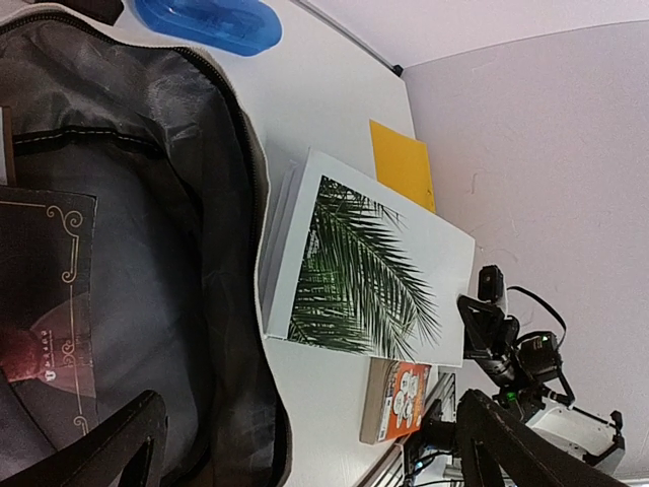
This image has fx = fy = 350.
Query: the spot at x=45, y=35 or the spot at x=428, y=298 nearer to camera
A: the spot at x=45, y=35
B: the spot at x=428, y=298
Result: A
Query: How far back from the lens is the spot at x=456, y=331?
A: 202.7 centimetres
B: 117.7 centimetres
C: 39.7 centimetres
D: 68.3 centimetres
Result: C
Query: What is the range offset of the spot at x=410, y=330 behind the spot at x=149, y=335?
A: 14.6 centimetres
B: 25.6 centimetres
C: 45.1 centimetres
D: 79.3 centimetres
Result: A
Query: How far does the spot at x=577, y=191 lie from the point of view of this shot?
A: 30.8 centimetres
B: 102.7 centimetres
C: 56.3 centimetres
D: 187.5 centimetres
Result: C
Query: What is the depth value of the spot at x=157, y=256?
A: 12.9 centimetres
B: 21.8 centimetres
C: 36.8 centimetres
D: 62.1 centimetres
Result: B
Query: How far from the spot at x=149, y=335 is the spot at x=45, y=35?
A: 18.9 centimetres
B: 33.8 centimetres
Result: A
